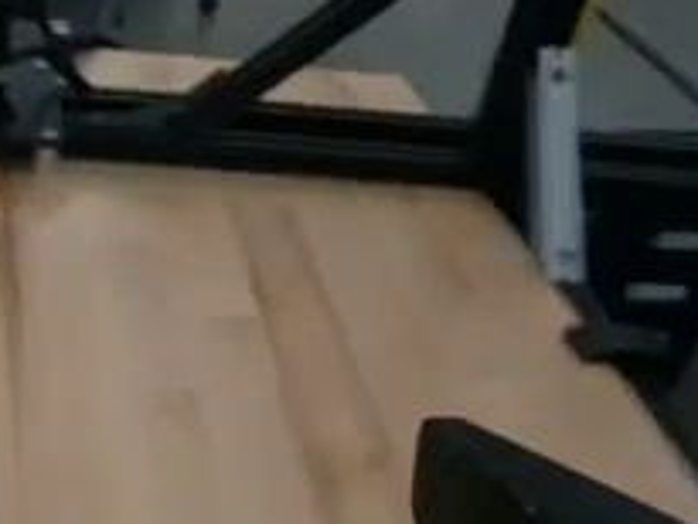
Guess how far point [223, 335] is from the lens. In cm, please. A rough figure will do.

59 cm

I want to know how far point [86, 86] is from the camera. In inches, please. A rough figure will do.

29 in

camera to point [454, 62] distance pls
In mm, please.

3224 mm

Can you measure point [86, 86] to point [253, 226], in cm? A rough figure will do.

16 cm

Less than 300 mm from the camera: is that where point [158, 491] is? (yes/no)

no

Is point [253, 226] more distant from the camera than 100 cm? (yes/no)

no

